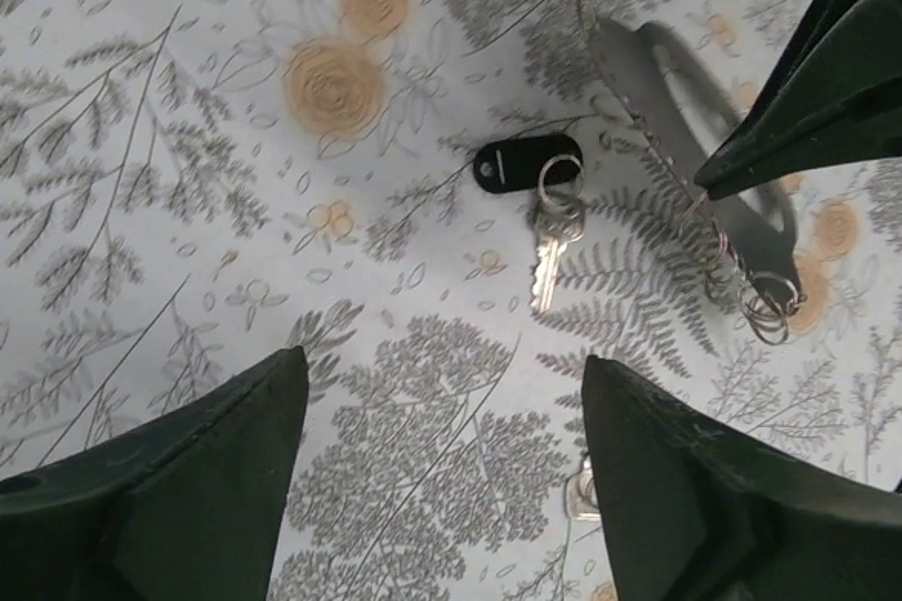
To get farther from the plain silver key at (x=560, y=211), which way should the gripper slide sideways in the camera's view, right or left?
Answer:
Left
Should someone who says the plain silver key at (x=560, y=211) appears left of the gripper in the wrist camera view be corrected?
Answer:
Yes
